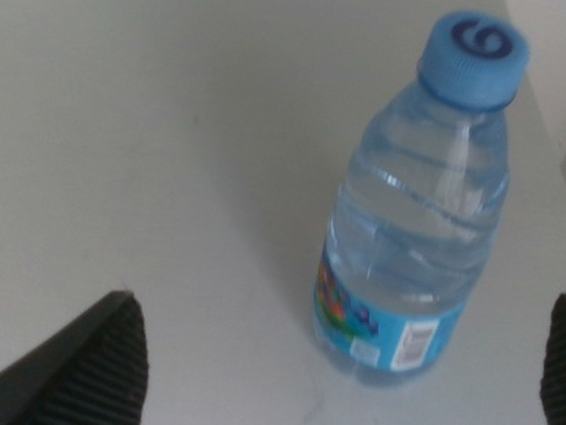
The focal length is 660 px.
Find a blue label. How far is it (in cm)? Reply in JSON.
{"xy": [393, 342], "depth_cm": 26.3}
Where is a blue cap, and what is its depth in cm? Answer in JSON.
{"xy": [475, 57], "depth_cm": 20.3}
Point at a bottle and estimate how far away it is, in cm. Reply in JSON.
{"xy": [383, 268], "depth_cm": 24.9}
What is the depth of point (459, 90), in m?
0.20
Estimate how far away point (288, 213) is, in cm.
35.6
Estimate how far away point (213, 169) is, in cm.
37.0
